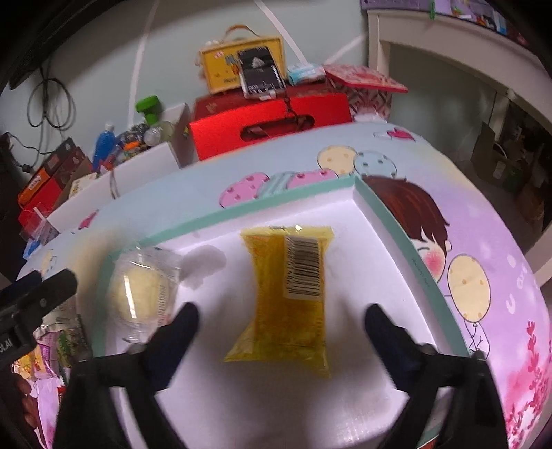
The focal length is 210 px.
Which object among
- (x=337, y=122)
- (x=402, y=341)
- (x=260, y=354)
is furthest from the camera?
(x=337, y=122)

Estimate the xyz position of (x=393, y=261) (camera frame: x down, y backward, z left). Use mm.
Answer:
(16, -170, -101)

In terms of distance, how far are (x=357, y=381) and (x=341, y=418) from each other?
30 millimetres

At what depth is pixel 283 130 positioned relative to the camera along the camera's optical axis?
1.253 feet

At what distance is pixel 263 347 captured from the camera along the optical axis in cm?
10.9

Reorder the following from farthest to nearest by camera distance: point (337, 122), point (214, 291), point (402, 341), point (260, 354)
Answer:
point (337, 122) → point (214, 291) → point (260, 354) → point (402, 341)

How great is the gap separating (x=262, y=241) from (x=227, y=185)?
14.6 centimetres

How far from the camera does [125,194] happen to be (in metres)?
0.305

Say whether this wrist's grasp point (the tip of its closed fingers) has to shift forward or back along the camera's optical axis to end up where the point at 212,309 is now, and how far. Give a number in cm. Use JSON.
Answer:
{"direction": "forward", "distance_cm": 3.8}

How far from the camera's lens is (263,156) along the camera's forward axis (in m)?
0.295

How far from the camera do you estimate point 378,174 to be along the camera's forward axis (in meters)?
0.227

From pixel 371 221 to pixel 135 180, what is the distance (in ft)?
1.334

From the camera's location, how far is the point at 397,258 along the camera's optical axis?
16.4 cm

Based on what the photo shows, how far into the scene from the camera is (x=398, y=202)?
19.9cm

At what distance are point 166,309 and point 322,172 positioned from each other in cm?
23.0

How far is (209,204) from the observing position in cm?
24.9

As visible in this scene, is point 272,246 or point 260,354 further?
point 272,246

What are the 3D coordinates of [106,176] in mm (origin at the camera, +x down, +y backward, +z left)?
(-132, -296, 340)

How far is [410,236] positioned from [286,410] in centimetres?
18.3

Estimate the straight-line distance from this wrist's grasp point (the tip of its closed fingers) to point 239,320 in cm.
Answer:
5.1

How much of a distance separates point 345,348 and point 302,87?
1.680ft

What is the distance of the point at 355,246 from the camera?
18.5cm

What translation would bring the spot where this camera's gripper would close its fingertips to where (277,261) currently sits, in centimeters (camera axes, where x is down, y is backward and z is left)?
(-2.5, -0.6, 0.3)

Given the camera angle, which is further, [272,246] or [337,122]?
[337,122]

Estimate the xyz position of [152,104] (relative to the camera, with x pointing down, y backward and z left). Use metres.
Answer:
(-0.385, -0.414, 0.353)

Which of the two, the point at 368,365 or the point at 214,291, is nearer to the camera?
the point at 368,365

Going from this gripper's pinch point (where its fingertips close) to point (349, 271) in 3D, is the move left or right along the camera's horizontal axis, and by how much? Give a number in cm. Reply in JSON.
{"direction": "right", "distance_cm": 5.8}
